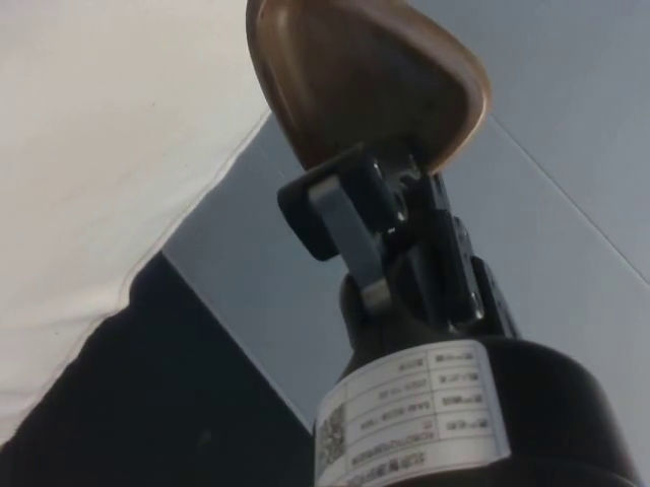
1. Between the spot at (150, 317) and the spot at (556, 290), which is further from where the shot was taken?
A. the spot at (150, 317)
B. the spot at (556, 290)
A. the spot at (150, 317)
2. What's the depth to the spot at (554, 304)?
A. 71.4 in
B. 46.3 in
B. 46.3 in
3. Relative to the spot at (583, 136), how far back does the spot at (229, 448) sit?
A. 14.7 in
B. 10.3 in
A. 14.7 in
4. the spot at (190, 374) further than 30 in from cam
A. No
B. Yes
B. Yes
